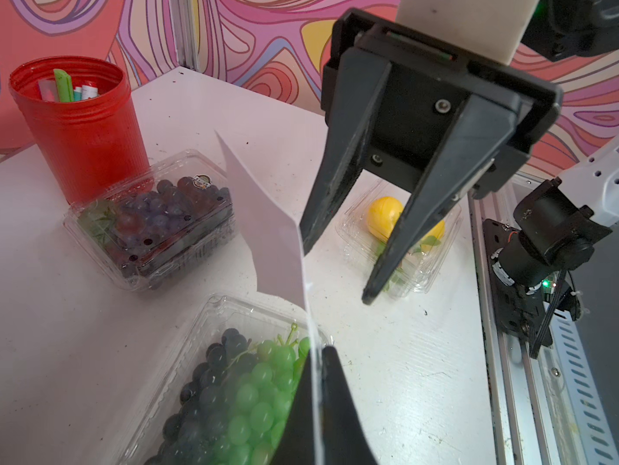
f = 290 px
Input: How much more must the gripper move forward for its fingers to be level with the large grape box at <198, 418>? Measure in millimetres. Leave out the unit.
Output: 69
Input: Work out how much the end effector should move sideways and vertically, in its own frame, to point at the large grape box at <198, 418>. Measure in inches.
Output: left by 3.8 / down by 6.2
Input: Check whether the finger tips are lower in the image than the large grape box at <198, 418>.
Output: no
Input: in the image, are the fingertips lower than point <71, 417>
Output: no
